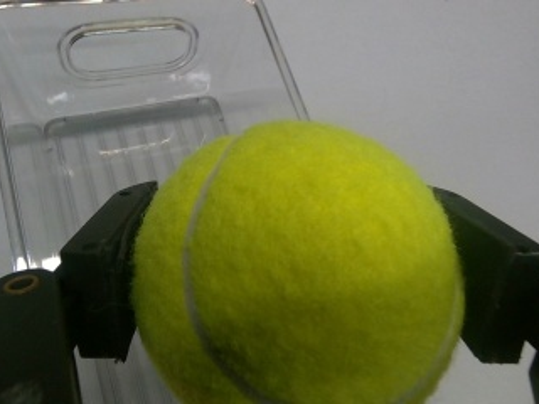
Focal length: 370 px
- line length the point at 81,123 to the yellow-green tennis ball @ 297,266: 0.166 metres
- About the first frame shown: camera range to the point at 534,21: 0.329 metres
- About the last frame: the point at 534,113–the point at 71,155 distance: 0.326 metres
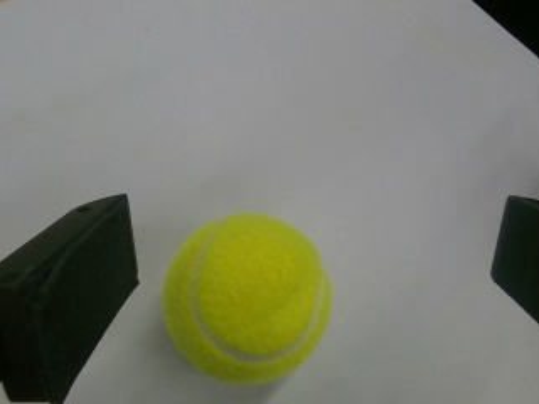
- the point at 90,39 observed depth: 0.226 metres
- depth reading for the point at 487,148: 0.299 metres
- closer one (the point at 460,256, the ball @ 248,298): The ball @ 248,298
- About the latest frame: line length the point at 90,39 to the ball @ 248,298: 0.200 metres
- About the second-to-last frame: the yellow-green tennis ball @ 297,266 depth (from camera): 0.061 metres
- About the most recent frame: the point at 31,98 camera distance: 0.197 metres
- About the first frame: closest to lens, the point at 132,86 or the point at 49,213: The point at 49,213
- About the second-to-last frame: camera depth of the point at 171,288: 0.065 metres
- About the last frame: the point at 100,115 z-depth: 0.205 metres
